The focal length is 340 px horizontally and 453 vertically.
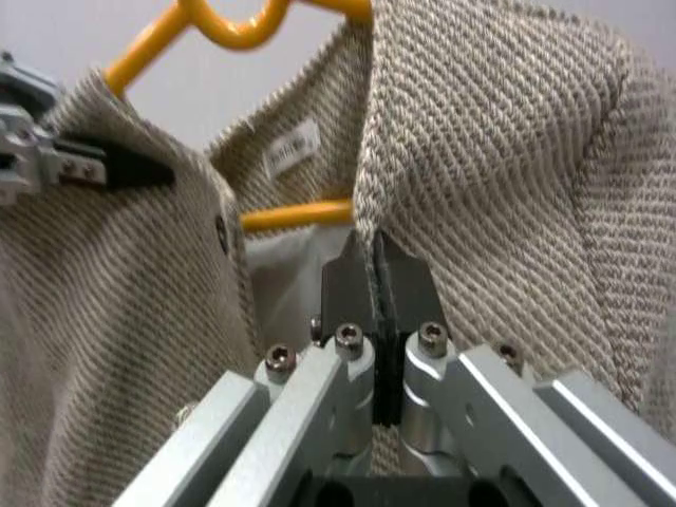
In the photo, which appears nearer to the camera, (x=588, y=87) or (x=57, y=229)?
(x=588, y=87)

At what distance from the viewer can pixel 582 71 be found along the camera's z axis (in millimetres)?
146

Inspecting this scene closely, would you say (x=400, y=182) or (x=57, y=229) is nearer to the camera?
(x=400, y=182)

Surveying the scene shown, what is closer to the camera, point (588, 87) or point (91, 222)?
point (588, 87)

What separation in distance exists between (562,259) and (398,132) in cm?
8.8

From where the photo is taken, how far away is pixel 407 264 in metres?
0.120

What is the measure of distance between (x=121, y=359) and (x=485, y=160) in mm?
203

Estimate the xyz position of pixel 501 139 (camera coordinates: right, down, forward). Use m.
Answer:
(0.069, -0.036, 0.143)

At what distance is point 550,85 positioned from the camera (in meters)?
0.144

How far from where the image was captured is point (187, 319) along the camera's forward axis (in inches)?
7.70

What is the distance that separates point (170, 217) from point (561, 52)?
0.667 feet

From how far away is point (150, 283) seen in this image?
0.640 feet

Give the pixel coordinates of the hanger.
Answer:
(298,217)

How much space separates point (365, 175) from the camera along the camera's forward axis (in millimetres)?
138

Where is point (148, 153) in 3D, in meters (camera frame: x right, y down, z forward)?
(-0.104, -0.042, 0.188)

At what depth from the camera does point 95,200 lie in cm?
20.1

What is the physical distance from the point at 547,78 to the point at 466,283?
0.073 meters

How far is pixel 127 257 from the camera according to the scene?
197 millimetres
